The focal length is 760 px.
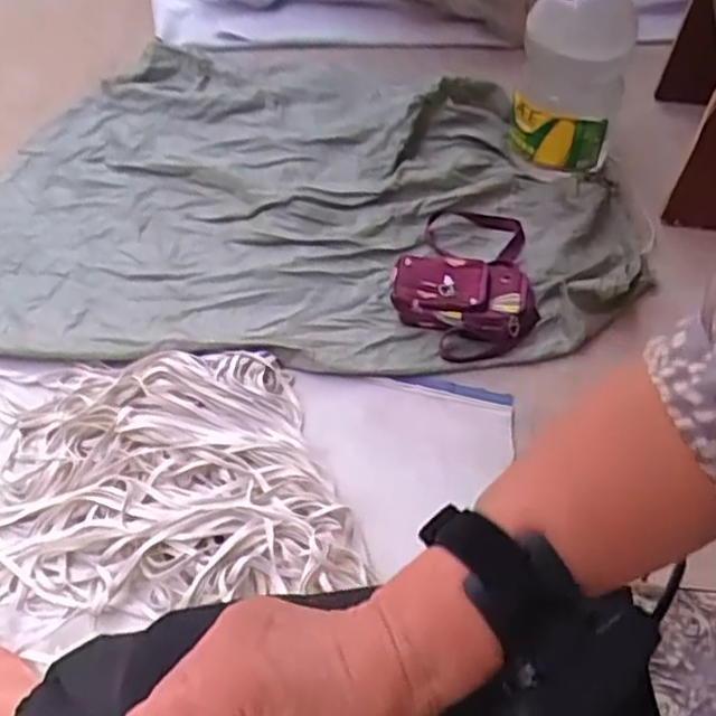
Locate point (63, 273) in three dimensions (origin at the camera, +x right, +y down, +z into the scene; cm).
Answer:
(-44.6, -12.8, 114.3)

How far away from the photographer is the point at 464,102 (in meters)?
1.465

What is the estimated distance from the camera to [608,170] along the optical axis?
1.368 meters

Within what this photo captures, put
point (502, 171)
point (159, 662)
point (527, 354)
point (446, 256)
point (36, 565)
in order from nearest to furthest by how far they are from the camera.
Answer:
point (159, 662) < point (36, 565) < point (527, 354) < point (446, 256) < point (502, 171)

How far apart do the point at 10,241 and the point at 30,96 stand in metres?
0.402

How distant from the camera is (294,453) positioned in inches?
34.89

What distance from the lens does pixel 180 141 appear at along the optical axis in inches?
54.87

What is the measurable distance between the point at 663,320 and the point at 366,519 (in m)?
0.513

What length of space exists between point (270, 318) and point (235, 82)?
64.4 centimetres

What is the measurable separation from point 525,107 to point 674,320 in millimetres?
479

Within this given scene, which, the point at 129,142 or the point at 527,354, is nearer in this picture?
the point at 527,354

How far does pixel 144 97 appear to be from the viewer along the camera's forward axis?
4.712 ft

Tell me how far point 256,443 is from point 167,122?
782 mm

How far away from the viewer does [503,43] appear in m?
1.782

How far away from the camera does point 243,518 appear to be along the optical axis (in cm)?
79.8

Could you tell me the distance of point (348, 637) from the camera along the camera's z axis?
0.962 feet

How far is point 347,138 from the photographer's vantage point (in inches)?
53.99

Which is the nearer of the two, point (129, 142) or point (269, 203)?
point (269, 203)

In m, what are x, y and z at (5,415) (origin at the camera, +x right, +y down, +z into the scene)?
(-0.449, 0.073, 0.963)

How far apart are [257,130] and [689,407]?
125.3 centimetres

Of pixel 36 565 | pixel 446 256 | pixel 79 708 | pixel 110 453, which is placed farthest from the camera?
pixel 446 256

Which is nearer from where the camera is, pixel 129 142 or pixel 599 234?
pixel 599 234

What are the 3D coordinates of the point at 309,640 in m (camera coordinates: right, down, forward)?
(-0.019, 0.109, 0.291)
